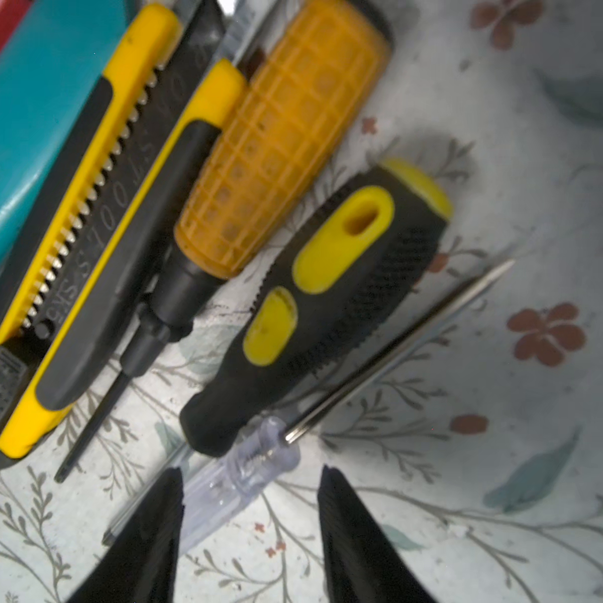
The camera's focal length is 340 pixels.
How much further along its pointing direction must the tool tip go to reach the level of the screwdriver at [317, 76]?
8 mm
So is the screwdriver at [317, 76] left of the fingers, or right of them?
right
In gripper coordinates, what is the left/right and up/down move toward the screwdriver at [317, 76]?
right: 13 mm, then up: 93 mm
